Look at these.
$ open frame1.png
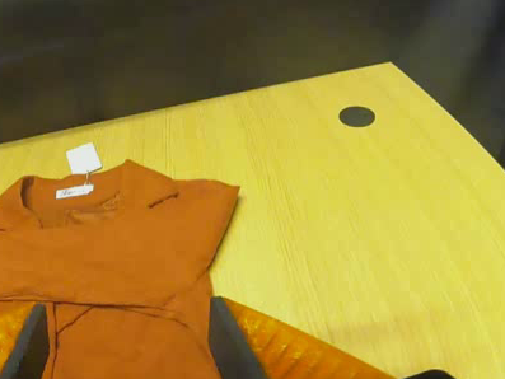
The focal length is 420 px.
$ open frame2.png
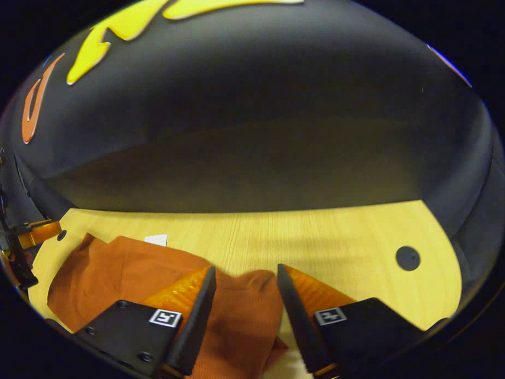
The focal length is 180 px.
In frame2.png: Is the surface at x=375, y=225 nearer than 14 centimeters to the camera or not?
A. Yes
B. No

B. No

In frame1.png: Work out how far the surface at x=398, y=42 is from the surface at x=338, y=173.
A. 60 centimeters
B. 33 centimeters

B. 33 centimeters

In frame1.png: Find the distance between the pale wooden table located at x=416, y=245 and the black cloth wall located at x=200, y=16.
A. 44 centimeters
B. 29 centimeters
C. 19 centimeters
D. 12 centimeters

A. 44 centimeters

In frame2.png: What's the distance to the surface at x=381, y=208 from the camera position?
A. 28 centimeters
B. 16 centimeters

A. 28 centimeters

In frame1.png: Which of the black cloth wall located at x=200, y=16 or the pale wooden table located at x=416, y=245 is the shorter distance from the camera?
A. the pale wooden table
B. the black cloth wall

A. the pale wooden table

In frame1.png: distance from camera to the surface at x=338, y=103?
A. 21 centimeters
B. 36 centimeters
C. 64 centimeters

C. 64 centimeters

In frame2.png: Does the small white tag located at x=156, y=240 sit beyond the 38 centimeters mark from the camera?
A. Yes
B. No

B. No

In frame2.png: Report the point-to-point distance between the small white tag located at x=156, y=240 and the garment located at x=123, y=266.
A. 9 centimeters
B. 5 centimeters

A. 9 centimeters

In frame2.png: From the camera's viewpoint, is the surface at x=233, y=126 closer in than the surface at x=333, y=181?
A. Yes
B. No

A. Yes

